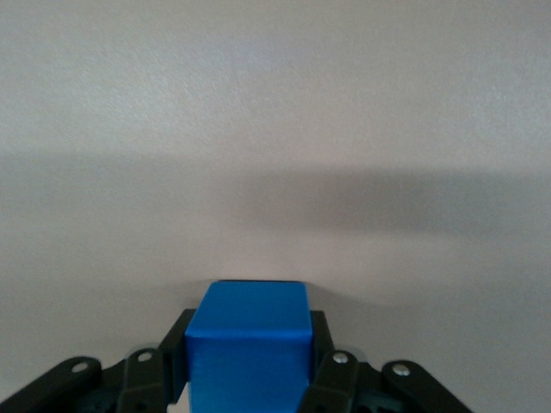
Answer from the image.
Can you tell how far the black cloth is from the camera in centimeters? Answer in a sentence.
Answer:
I can't see the black cloth here.
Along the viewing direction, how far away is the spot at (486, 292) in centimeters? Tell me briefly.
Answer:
Around 17.0 centimeters.
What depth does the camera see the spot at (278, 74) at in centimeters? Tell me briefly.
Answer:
15.6 centimeters, roughly.
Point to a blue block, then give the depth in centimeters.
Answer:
(249, 340), 13.2 centimeters
